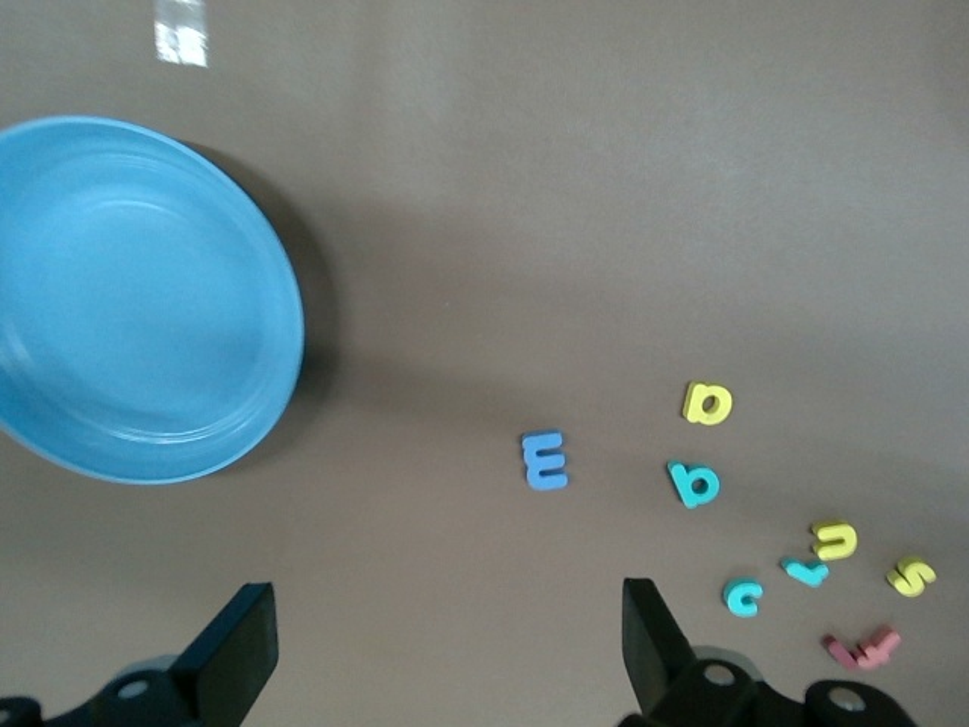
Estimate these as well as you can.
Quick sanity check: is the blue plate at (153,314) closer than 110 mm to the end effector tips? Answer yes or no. no
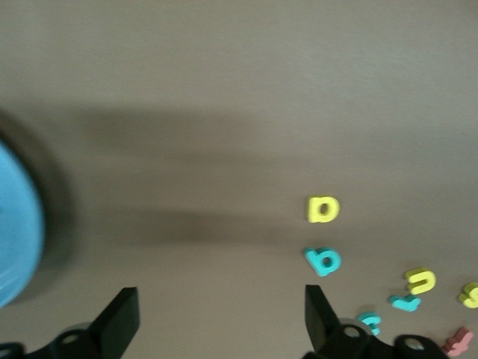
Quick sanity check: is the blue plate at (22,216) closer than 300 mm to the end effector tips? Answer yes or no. yes
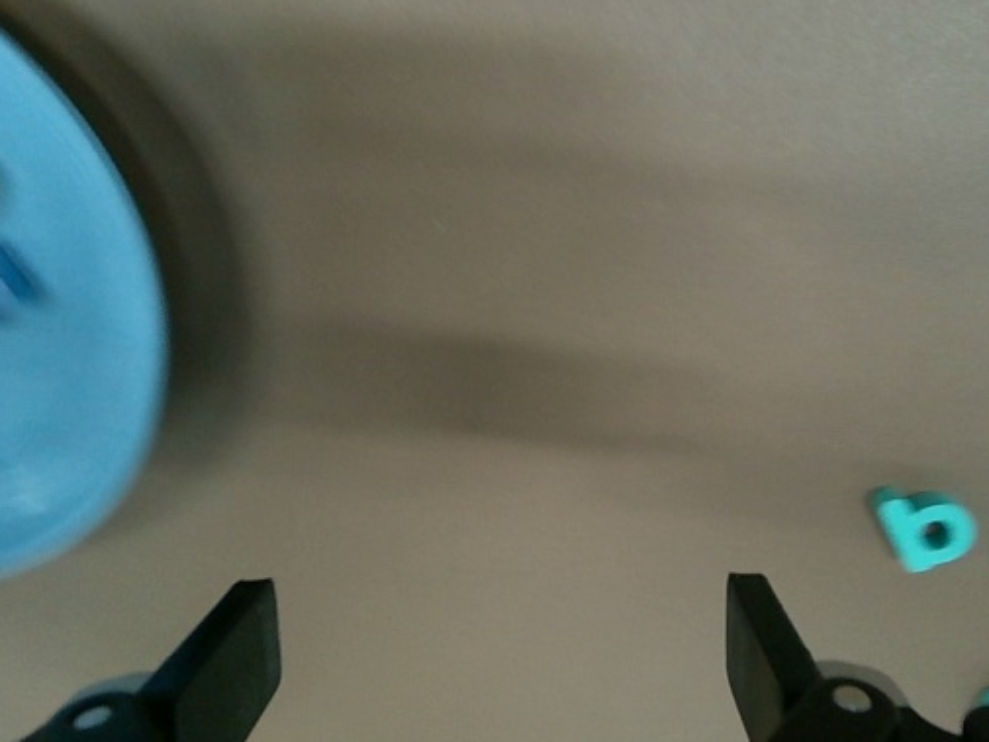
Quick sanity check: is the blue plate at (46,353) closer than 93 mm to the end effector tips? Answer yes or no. no
